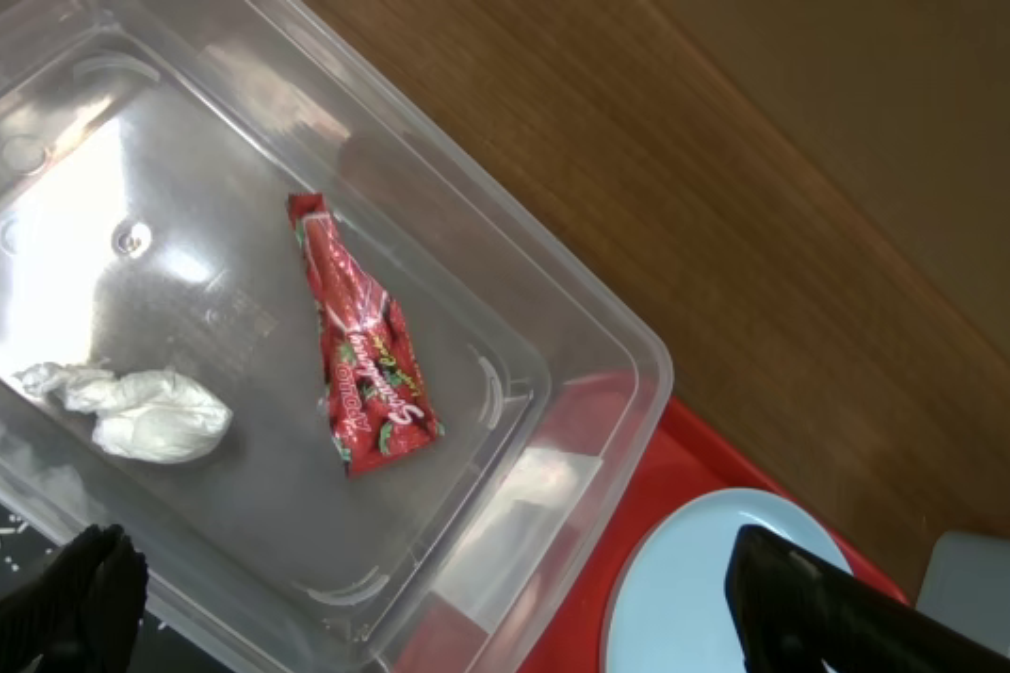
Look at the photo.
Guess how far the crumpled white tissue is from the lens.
approximately 9.7 inches
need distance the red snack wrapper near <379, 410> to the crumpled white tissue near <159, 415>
approximately 3.9 inches
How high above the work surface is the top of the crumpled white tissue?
approximately 1.6 inches
